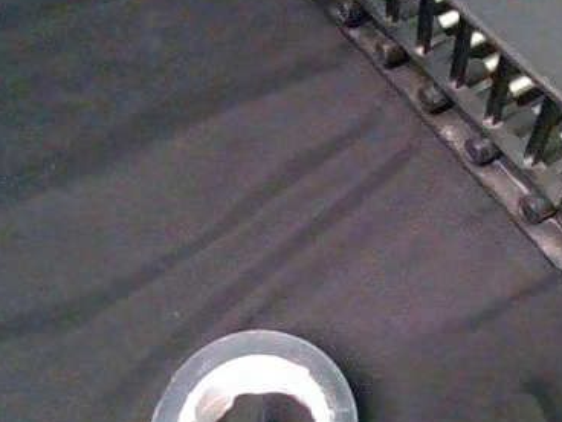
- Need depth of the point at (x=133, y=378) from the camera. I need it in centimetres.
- 21.0 cm
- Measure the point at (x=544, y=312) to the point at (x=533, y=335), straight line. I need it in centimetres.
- 1.0 cm
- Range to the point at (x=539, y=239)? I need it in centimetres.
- 21.0 cm
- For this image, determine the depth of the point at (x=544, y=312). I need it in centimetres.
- 19.8 cm
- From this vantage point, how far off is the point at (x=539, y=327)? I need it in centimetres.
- 19.6 cm
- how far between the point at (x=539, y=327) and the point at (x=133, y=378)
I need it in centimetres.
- 14.0 cm
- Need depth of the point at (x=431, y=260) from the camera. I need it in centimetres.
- 21.6 cm
